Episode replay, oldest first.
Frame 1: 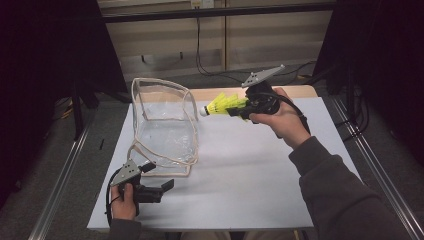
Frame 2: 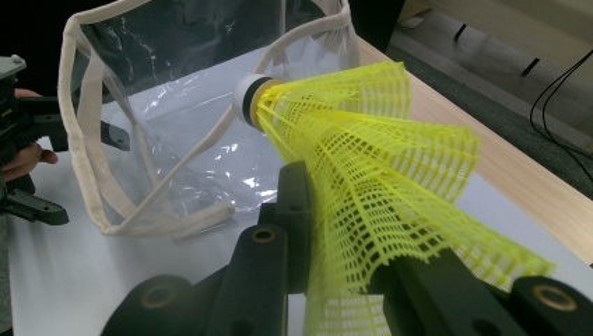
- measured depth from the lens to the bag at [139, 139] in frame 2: 40.5 cm
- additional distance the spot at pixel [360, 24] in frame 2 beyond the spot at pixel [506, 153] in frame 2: 78.8 cm
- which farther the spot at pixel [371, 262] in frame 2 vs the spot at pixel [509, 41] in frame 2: the spot at pixel [509, 41] in frame 2
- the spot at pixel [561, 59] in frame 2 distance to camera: 120.2 cm
